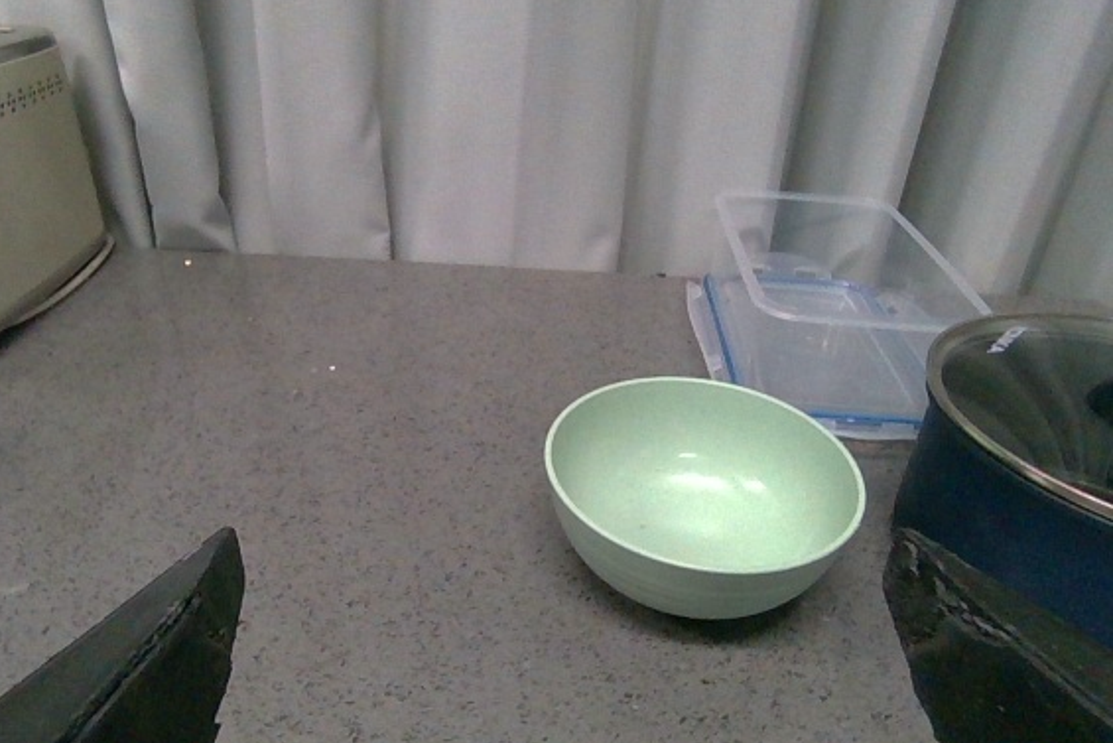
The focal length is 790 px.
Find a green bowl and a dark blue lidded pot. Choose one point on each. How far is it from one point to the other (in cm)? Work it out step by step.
Green bowl: pixel (704, 495), depth ≈ 39.7 cm
Dark blue lidded pot: pixel (1025, 462), depth ≈ 28.9 cm
Difference in the image plane ≈ 9.4 cm
Depth difference = 39.7 - 28.9 = 10.8 cm
Straight-line distance = sqrt(difference in the image plane^2 + depth difference^2) = sqrt(9.4^2 + 10.8^2) = 14.3 cm
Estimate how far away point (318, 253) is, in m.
0.69
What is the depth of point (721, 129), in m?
0.60
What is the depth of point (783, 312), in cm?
43.5
